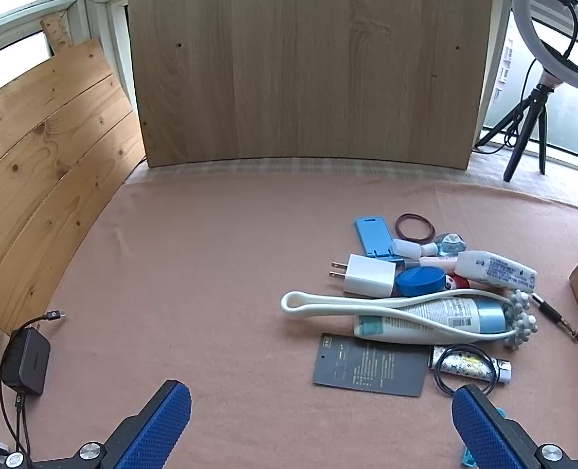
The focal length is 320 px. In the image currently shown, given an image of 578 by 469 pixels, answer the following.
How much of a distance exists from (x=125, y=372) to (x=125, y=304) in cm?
8.3

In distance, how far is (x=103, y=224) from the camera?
422 millimetres

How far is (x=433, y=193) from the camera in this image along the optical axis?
421 millimetres

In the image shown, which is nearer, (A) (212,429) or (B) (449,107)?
(A) (212,429)

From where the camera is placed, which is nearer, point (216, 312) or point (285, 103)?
point (216, 312)

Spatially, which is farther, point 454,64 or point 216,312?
point 454,64

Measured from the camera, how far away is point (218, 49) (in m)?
0.42

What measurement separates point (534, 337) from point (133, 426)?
350 millimetres

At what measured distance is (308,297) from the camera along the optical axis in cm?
27.0

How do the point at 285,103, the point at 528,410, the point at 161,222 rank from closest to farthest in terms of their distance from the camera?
the point at 528,410 → the point at 161,222 → the point at 285,103

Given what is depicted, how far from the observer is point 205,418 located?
0.22 m

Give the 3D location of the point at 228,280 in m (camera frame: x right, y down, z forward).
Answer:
(-0.065, 0.047, 0.327)

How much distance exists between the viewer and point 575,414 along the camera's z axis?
0.17 metres

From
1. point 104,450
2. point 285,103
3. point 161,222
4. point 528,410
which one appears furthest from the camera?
point 285,103

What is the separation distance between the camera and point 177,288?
0.32m

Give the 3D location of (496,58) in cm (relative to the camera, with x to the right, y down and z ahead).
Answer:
(35.5, -34.4, 41.9)

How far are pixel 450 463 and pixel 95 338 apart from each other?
0.36 m

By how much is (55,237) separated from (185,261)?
8.19 inches

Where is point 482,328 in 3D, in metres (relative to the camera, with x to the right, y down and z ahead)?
(0.172, 0.079, 0.234)

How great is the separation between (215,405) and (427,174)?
43.5 centimetres

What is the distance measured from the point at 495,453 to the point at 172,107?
0.55 meters

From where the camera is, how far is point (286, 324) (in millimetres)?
282

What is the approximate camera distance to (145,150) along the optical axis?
51.4 cm
